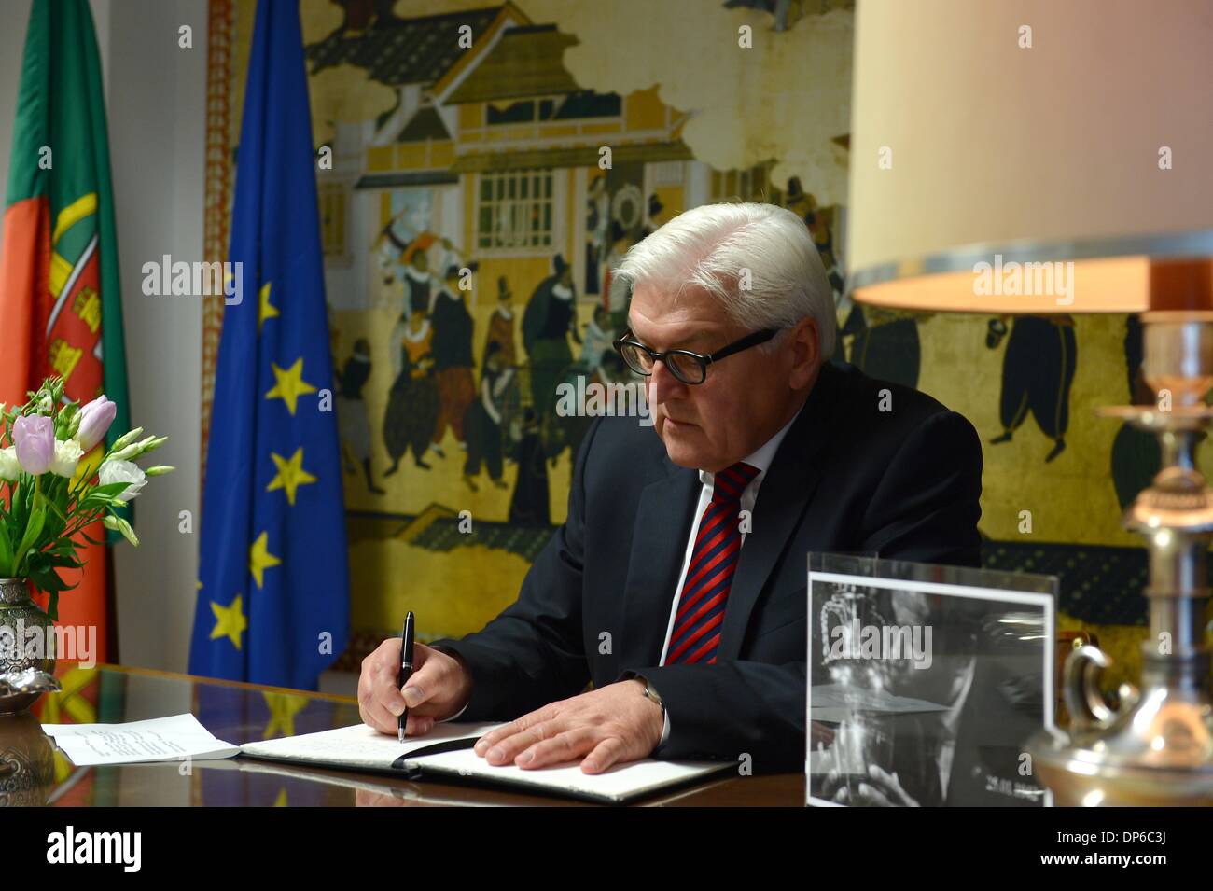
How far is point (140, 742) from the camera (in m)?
1.976
